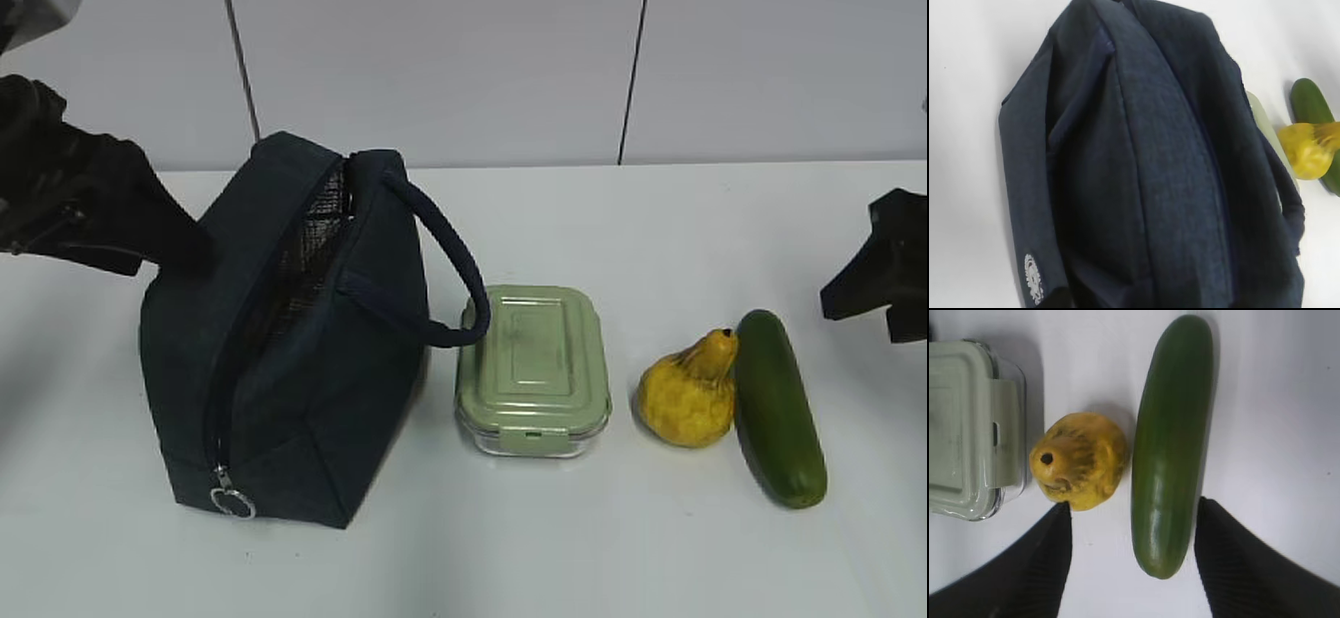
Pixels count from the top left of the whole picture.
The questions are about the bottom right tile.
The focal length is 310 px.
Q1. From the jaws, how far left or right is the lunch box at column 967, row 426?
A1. 12.2 cm to the left

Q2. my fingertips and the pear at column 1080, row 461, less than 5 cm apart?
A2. No

